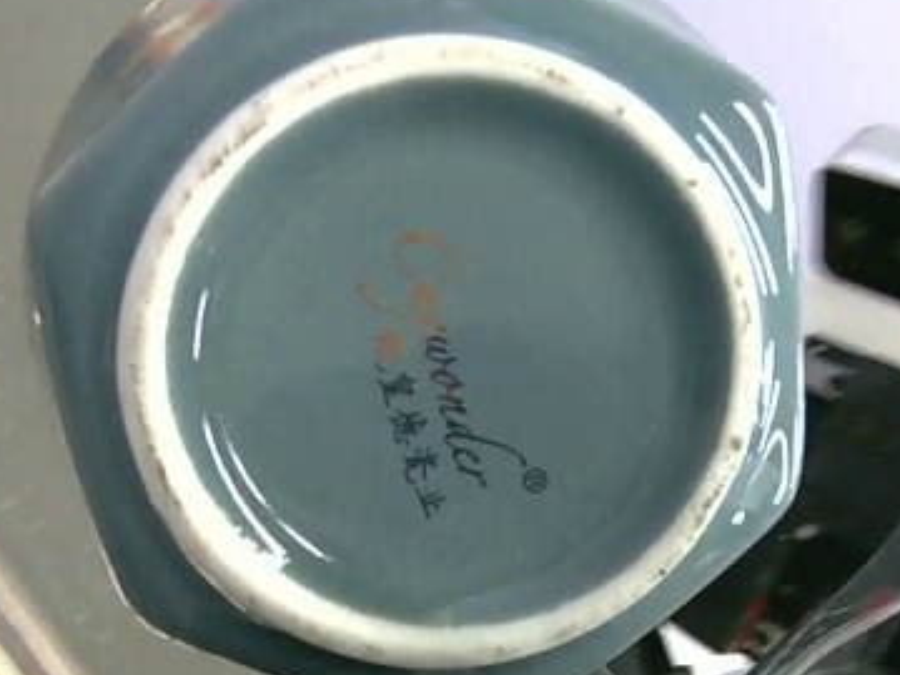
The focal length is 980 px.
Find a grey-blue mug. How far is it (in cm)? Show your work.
Pixel: (414, 222)
Opposite edges: (40, 330), (799, 298)
Size in pixels = √((799 − 40)² + (330 − 298)²) = 760 px
True size ≈ 5.6 cm
Depth = focal length × true size / size in pixels = 980 × 5.6 / 760 = 7.2 cm
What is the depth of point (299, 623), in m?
0.076
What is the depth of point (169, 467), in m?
0.071
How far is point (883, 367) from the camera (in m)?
0.279
